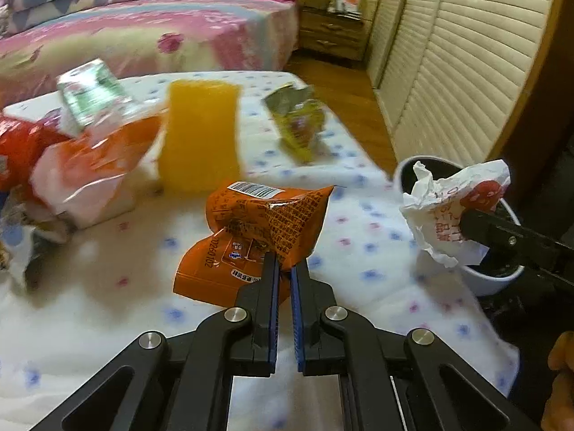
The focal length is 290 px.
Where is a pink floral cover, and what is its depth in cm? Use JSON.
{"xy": [153, 33], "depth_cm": 56.5}
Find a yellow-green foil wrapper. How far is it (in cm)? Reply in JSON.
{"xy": [298, 119], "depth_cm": 23.1}
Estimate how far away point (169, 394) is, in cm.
5.7
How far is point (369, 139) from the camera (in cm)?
138.5
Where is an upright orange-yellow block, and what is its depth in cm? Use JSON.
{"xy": [201, 137], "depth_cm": 17.0}
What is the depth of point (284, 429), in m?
0.10
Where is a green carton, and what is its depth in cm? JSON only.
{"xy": [93, 96], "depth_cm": 16.9}
